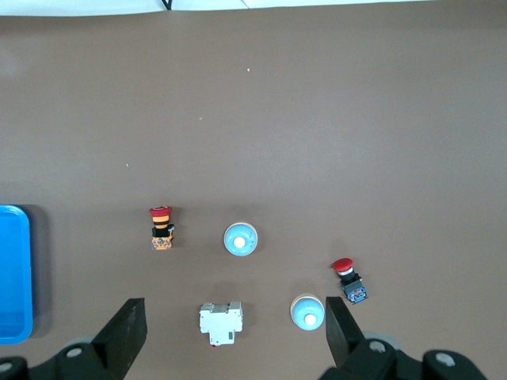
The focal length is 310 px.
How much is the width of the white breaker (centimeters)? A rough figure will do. ~8 cm
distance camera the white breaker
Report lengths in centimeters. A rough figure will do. ~56 cm
